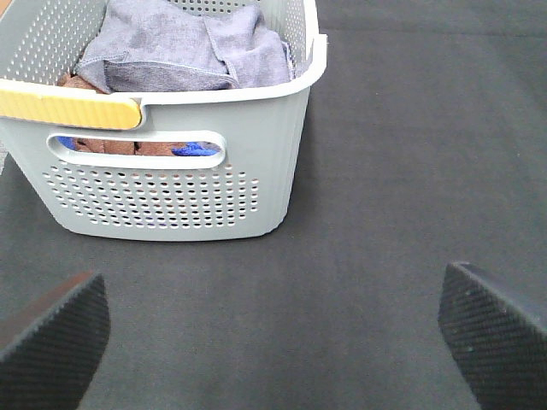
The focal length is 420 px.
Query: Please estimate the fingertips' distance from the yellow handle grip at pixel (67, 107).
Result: 20.2 cm
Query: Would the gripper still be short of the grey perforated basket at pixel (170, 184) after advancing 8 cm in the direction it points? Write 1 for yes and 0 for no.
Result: 1
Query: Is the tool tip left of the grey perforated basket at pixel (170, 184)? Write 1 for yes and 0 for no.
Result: 0
